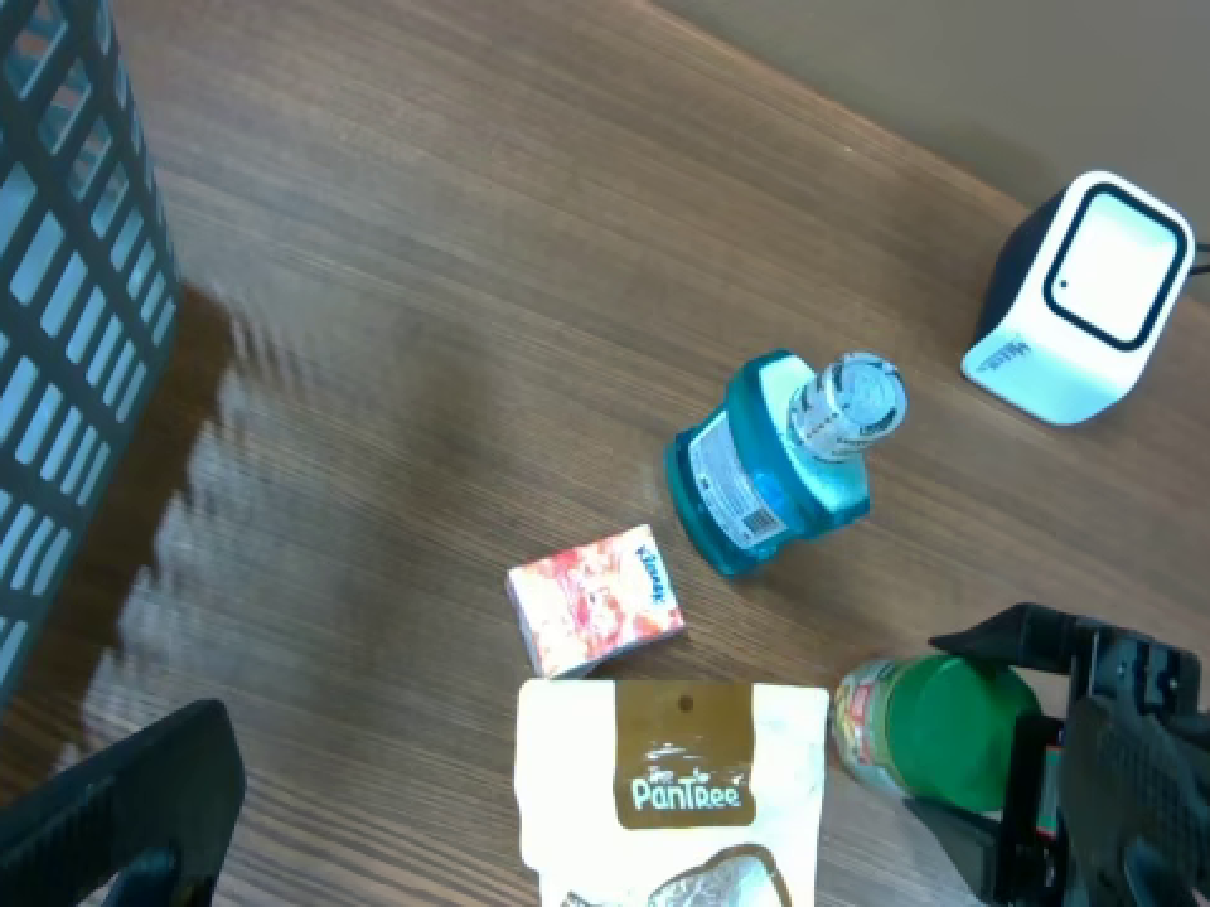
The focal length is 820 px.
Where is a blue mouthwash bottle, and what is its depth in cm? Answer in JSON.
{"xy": [767, 467], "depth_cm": 32.2}
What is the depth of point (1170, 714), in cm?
28.4
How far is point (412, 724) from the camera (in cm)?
37.2
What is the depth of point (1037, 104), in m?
0.51
